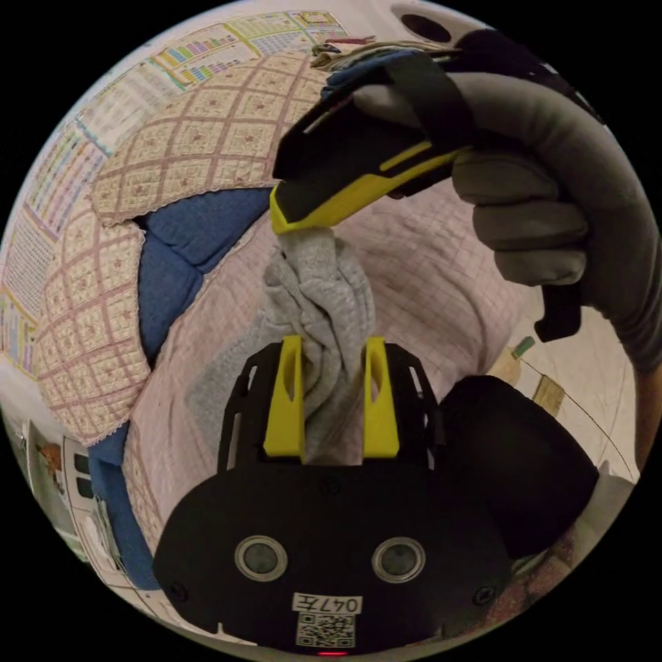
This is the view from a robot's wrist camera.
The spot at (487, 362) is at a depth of 316 mm.
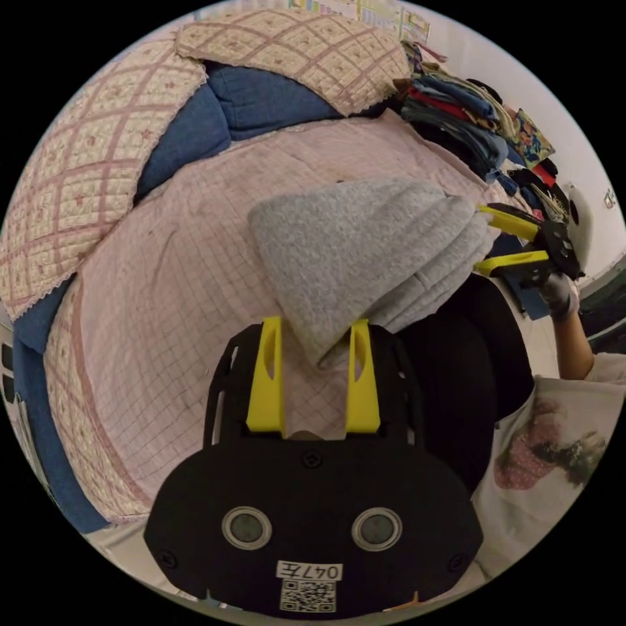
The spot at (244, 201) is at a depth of 395 mm.
